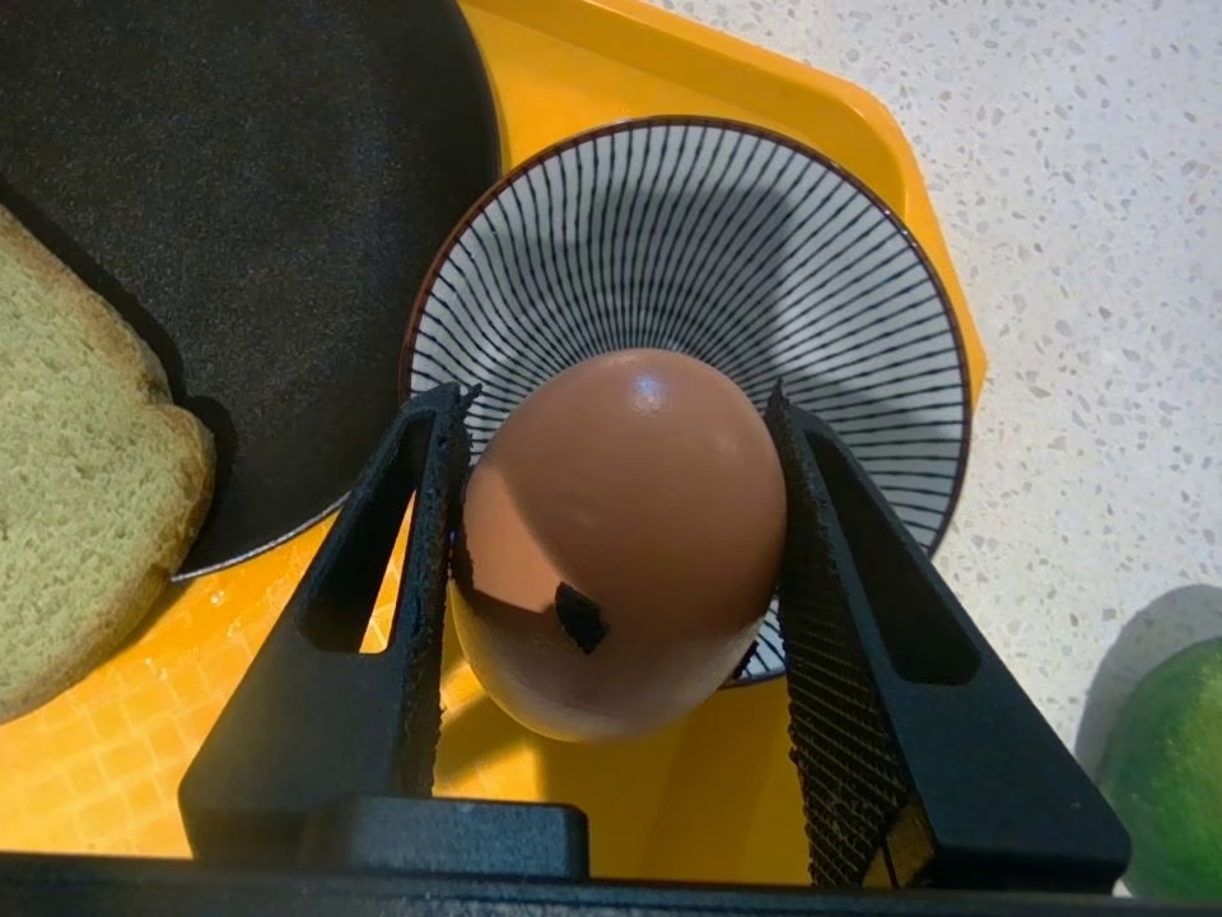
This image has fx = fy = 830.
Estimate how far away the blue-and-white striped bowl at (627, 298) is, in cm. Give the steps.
True span ≈ 10.0 cm
Edge pixels: (436, 261), (963, 365)
Apparent span = sqrt((963 - 436)^2 + (365 - 261)^2) = 537 px
Depth = focal length * true span / apparent span = 830 * 10.0 / 537 = 15.5 cm
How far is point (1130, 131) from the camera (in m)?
0.254
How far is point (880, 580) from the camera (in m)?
0.092
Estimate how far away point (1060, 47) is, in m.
0.254
